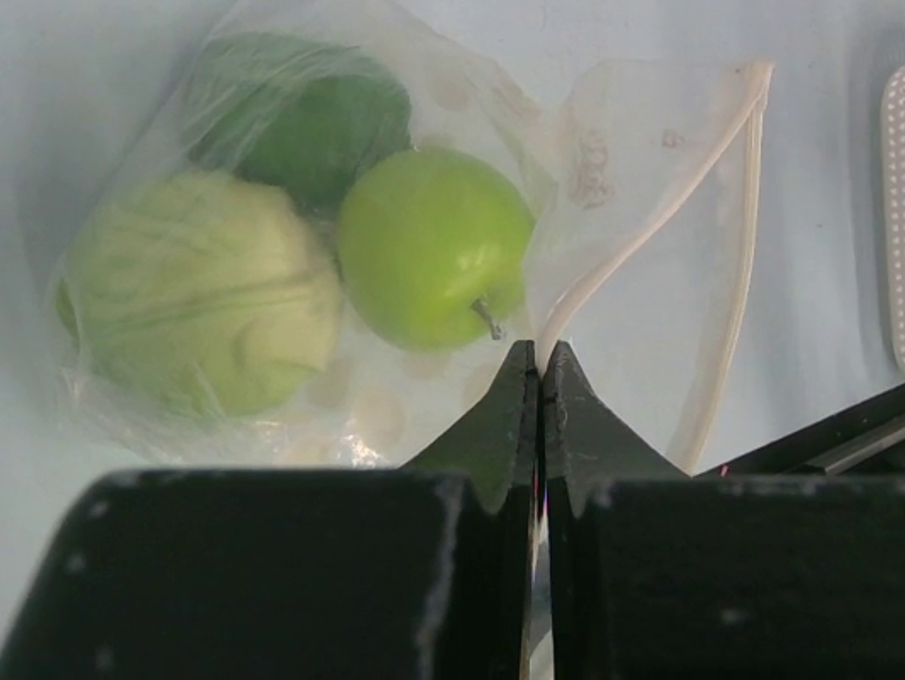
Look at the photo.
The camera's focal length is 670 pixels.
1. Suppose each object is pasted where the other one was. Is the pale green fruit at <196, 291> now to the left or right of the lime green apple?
Right.
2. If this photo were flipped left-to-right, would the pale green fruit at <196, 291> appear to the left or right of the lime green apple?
Right.
